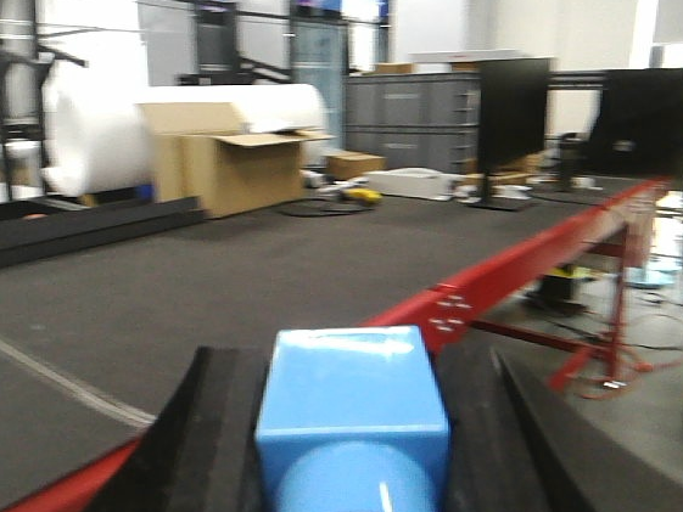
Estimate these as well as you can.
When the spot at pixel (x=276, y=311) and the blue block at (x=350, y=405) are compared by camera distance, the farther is the spot at pixel (x=276, y=311).
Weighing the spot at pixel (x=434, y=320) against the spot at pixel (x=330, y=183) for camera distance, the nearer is the spot at pixel (x=434, y=320).
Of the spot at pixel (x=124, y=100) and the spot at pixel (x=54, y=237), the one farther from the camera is the spot at pixel (x=124, y=100).
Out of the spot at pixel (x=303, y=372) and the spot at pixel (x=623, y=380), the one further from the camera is the spot at pixel (x=623, y=380).
